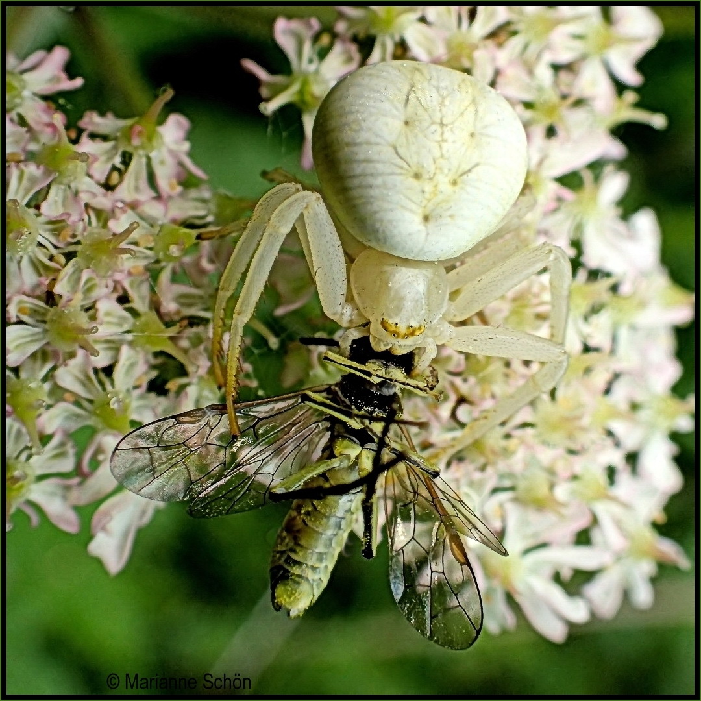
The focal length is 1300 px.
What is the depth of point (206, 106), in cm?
4.8
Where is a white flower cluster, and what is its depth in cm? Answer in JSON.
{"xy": [154, 241], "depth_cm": 4.3}
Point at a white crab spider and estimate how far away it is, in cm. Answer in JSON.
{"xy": [405, 224], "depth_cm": 3.9}
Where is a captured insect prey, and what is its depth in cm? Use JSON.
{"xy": [326, 487], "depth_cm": 3.9}
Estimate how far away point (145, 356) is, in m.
0.04
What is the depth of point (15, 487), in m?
0.04
